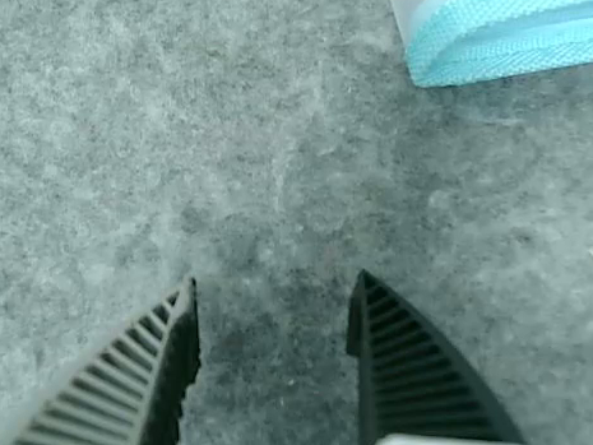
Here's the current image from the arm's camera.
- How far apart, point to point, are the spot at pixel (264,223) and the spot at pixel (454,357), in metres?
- Close to 0.072 metres.
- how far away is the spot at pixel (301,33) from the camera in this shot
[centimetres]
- Approximately 17.4 centimetres.
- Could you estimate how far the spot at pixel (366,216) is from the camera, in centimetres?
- 16.0 centimetres or so.
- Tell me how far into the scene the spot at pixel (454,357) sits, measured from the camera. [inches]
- Maybe 4.0 inches.
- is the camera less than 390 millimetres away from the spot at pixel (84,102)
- yes
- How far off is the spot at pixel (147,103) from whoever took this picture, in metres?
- Approximately 0.168 metres.
